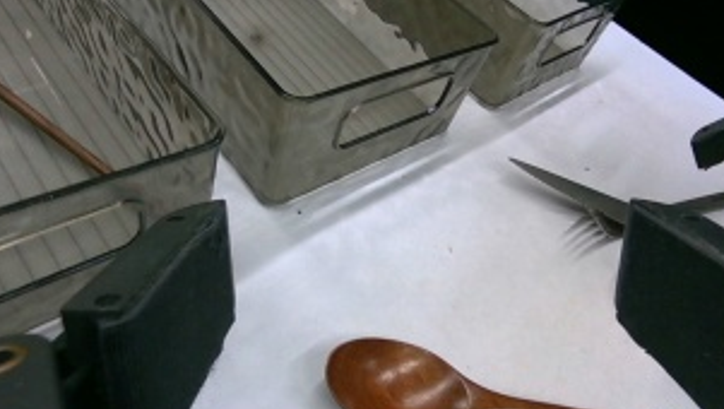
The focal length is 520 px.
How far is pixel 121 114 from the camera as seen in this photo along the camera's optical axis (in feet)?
0.915

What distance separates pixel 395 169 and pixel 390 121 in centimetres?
3.7

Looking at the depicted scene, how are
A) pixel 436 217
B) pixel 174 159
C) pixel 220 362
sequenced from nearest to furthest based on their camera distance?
pixel 174 159
pixel 220 362
pixel 436 217

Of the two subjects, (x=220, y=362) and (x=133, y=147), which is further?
(x=133, y=147)

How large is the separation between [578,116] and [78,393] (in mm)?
420

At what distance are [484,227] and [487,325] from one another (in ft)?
0.216

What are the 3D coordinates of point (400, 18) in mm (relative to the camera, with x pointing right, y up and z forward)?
(27, 128, 354)

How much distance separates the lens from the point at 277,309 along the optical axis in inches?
9.60

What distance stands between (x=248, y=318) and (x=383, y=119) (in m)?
0.162

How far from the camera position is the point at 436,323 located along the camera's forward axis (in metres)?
0.261

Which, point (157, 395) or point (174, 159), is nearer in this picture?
point (157, 395)

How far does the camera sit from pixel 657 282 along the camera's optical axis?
0.279 feet

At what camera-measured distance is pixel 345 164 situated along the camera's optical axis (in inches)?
11.44

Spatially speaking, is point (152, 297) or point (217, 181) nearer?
point (152, 297)

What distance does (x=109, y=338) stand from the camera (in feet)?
0.208

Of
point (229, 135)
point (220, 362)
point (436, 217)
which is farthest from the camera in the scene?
point (436, 217)

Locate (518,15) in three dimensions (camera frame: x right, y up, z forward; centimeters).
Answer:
(10.3, 12.4, 33.5)

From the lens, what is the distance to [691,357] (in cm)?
7.9

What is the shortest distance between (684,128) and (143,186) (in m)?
0.455

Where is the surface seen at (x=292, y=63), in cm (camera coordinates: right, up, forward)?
(-4.7, 9.6, 35.5)

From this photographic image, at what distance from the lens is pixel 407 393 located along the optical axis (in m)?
0.216

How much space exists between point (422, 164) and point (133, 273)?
10.55 inches

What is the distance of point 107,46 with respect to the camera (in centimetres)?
25.7
